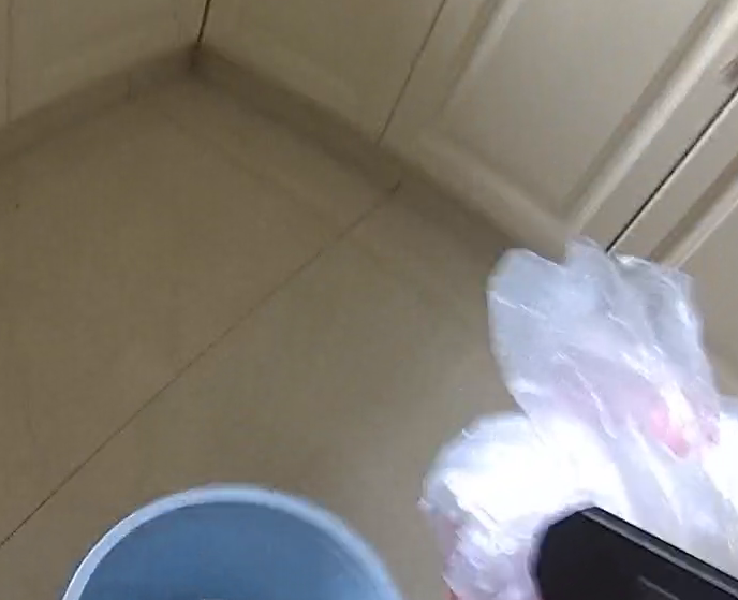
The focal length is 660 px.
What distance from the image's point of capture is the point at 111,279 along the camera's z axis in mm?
840

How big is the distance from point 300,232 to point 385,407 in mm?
315

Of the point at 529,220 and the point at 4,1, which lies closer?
the point at 4,1

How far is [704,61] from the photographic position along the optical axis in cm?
80.4

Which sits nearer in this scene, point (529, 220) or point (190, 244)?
point (190, 244)

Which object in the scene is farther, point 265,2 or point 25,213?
point 265,2

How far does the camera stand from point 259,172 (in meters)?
1.073

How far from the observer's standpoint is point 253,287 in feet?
2.990

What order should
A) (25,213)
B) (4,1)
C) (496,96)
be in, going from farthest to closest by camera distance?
(496,96), (25,213), (4,1)

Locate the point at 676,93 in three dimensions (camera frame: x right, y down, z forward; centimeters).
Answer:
(43.6, -31.3, 85.3)

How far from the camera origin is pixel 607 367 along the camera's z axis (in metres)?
0.130

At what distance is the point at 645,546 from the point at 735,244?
97.5cm

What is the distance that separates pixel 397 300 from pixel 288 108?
0.462 metres

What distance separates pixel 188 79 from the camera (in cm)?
118.5

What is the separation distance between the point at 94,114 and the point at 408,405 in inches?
28.00

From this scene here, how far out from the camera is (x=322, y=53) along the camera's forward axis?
3.699 feet

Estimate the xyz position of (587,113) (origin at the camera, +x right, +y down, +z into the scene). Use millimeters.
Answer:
(328, -292, 946)

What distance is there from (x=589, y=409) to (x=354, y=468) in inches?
26.70

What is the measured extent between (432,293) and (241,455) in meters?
0.415

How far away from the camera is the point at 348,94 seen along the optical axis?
1.151 m

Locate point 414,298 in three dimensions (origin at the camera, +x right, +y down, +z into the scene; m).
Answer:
(0.068, -0.002, 0.999)

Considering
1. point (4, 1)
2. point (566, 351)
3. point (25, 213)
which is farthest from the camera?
point (25, 213)

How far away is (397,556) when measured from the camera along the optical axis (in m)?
0.722
